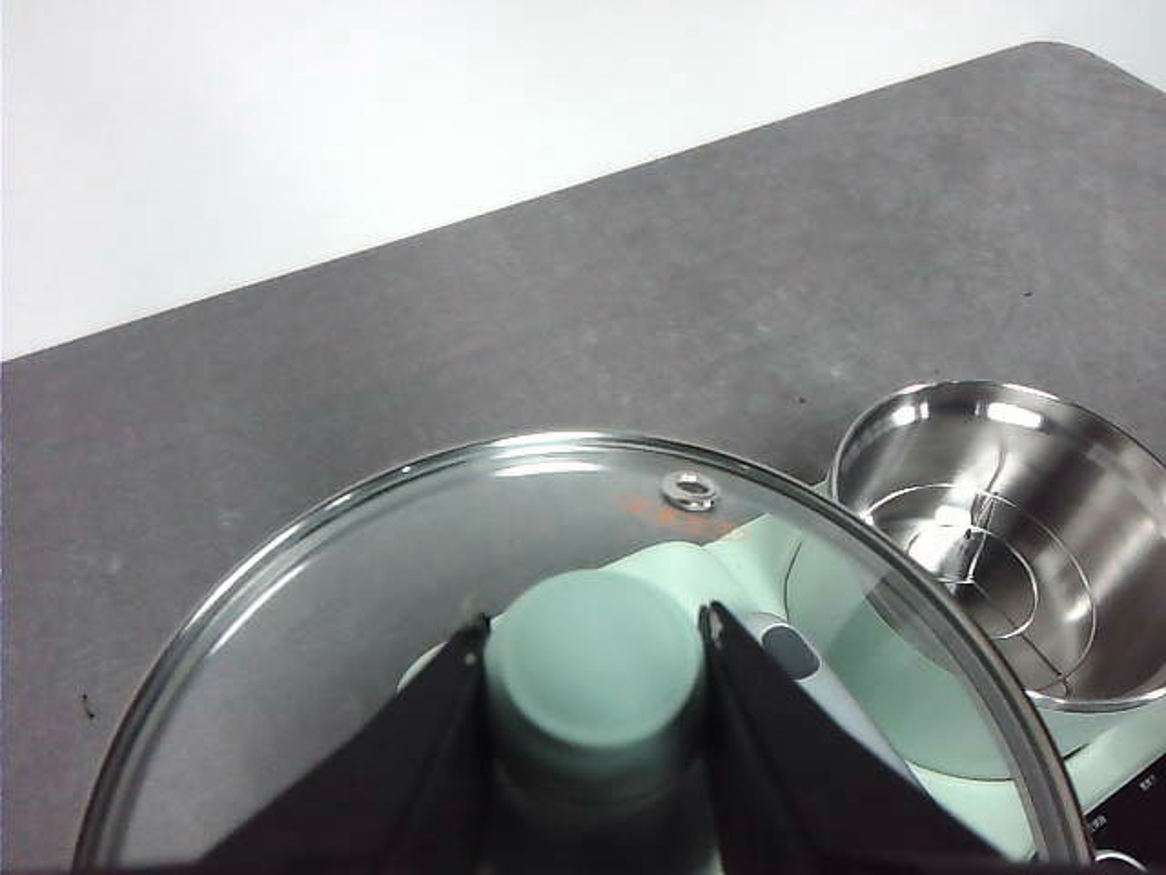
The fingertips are 30 cm off the table.
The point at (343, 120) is 11 cm above the table.
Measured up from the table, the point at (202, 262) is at 3 cm.
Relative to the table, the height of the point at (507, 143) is 6 cm.
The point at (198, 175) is 10 cm above the table.
